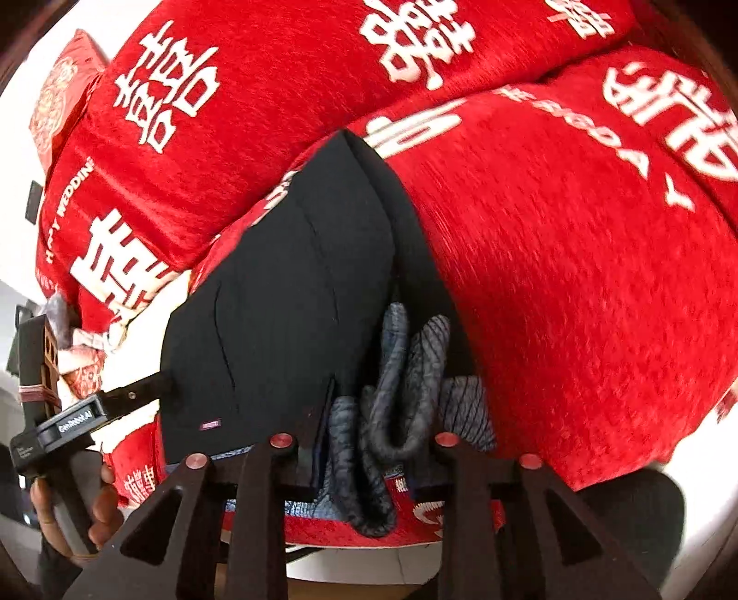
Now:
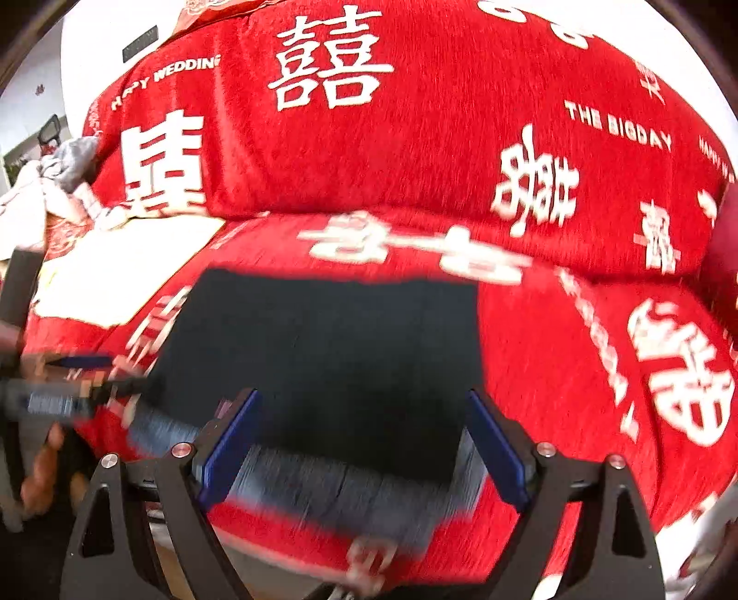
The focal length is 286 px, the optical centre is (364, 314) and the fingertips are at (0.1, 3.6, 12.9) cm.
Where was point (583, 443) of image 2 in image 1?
[634, 240]
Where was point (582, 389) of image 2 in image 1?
[594, 181]
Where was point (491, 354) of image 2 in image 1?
[460, 206]
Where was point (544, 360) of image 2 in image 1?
[529, 176]
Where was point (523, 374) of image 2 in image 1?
[510, 204]
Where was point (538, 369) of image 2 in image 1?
[527, 189]
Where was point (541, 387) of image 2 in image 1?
[541, 205]
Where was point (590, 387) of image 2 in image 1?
[603, 175]
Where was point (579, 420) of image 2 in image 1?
[612, 215]
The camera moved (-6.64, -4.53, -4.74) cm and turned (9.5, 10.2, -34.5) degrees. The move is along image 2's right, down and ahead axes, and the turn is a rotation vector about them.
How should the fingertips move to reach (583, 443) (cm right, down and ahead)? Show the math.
Match in image 1: (634, 240)
Lens distortion: too large to triangulate
Estimated depth ≈ 18.9 cm
Right of the camera ≈ 20.8 cm
Down from the camera ≈ 12.3 cm
Offset = (right, down, depth) - fingertips = (20.8, 12.3, 18.9) - (0.1, 3.6, 12.9) = (20.7, 8.7, 6.0) cm
Between the fingers? no
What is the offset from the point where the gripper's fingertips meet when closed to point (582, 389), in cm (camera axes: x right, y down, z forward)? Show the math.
Match in image 1: (594, 181)
Lens distortion: large, but it has little effect on this depth
Without the rotation = (594, 181) rotated by (-9.5, -10.2, 34.5) degrees = (534, 360)
Shift in x = 534 - 582 = -48 px
Pixels from centre = 534 - 364 = 170 px
Depth = (focal length * move right - pixels from centre * move ahead) / shift = (286 * (-6.64) - 170 * (-4.74)) / (-48) = (-1899.04 - (-805.8)) / (-48) = -1093.24 / (-48) = 22.8 cm
Right of the camera ≈ 23.0 cm
Down from the camera ≈ 7.9 cm
Offset = (right, down, depth) - fingertips = (23.0, 7.9, 22.8) - (0.1, 3.6, 12.9) = (22.9, 4.3, 9.9) cm
Between the fingers? no
